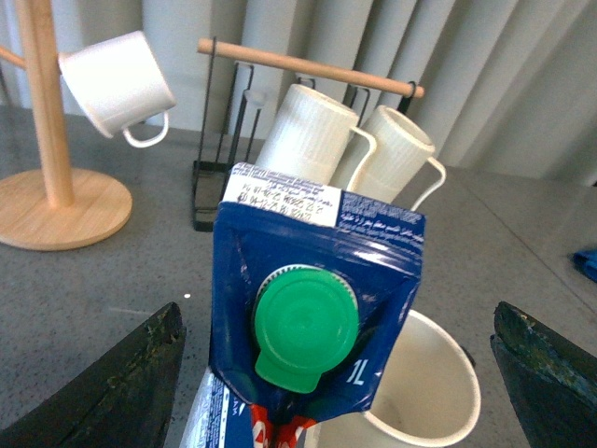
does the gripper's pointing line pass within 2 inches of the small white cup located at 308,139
yes
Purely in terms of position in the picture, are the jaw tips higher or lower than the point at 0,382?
In the picture, the jaw tips appear higher than the point at 0,382.
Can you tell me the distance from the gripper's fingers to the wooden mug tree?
About 14 inches straight-line.
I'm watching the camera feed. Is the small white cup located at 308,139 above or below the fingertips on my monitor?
In the image, the small white cup located at 308,139 is above the fingertips.
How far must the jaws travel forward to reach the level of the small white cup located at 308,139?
11 inches ahead.
